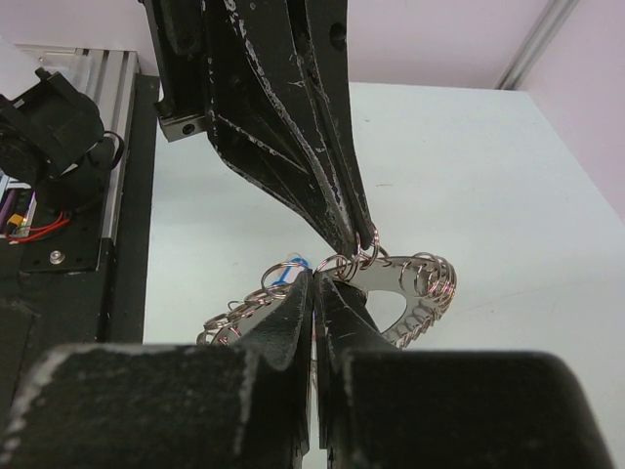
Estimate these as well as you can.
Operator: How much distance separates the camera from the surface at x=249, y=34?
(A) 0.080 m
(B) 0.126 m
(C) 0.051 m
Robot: (B) 0.126 m
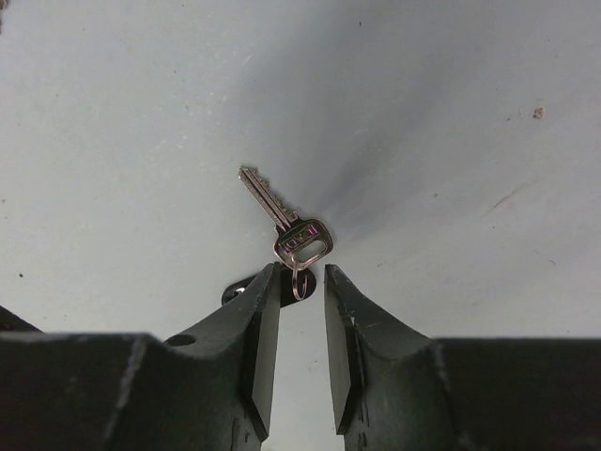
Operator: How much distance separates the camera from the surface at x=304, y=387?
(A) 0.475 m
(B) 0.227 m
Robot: (B) 0.227 m
